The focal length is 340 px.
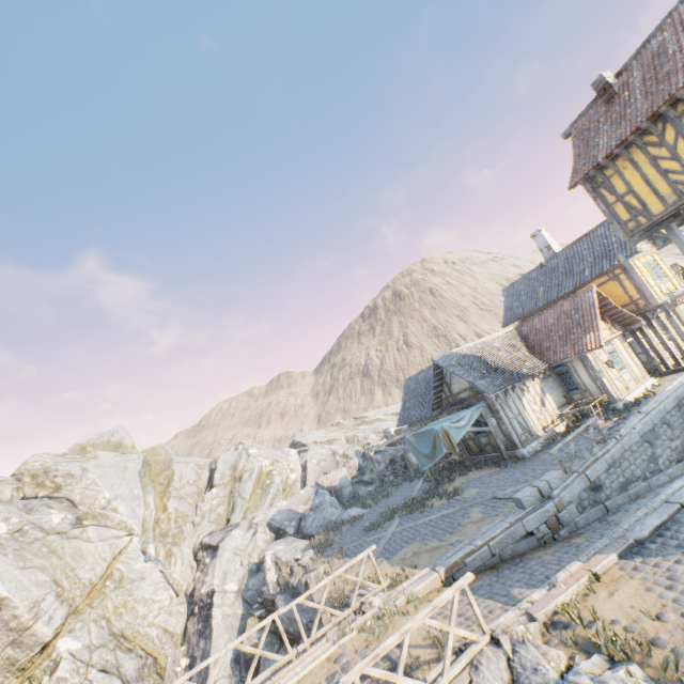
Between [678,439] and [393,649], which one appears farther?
[678,439]

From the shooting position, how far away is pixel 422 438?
18047 mm

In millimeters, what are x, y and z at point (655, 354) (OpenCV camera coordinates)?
(18845, 738, 20547)

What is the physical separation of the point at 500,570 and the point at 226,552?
663 inches

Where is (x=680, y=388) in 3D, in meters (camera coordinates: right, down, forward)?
(16.32, 2.24, 16.50)

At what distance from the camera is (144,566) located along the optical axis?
19516mm

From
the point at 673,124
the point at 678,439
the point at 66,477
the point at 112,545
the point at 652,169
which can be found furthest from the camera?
the point at 66,477

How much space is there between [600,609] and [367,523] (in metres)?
12.1

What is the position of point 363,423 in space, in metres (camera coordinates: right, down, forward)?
(2.71, 10.10, 42.25)

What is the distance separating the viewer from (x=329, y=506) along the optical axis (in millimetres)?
22484

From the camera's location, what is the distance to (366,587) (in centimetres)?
1052

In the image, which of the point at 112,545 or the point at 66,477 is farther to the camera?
the point at 66,477

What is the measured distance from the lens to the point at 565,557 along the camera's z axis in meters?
9.43

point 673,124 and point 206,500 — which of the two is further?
point 206,500

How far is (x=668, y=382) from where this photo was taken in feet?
61.4

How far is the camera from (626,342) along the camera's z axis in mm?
21594

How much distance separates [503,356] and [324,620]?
16471 mm

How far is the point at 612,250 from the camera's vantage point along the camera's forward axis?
2088 cm

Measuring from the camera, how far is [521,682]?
5406 millimetres

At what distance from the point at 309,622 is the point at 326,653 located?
5931 mm

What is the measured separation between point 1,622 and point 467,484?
21852mm

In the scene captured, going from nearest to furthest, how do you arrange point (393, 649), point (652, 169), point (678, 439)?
point (393, 649) → point (652, 169) → point (678, 439)

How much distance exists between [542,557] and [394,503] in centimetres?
1021
